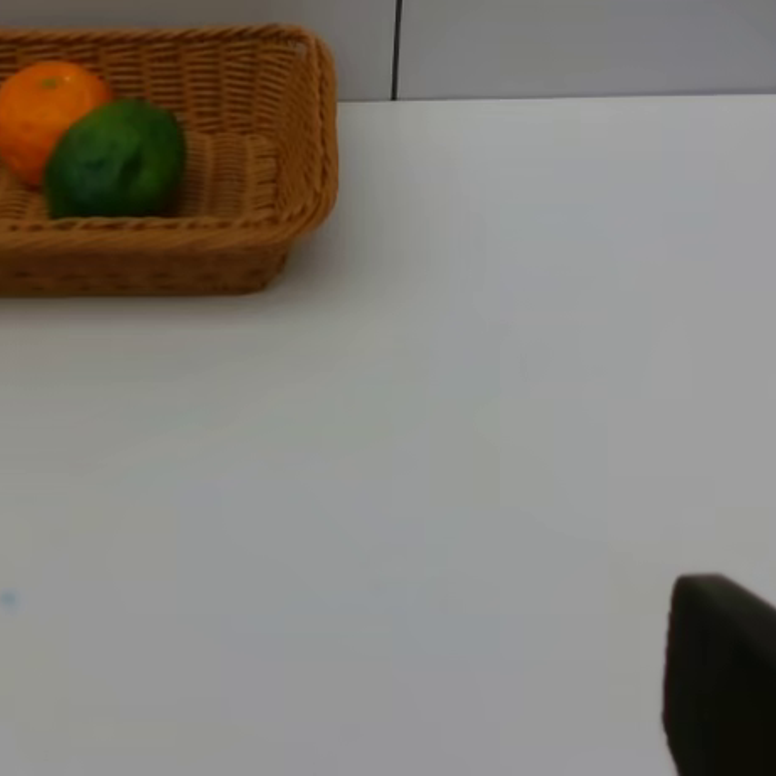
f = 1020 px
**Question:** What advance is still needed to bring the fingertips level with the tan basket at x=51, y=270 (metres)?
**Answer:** It's 0.410 m.

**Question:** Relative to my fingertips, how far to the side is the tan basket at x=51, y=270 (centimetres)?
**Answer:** Roughly 11.1 cm left for the tan basket at x=51, y=270.

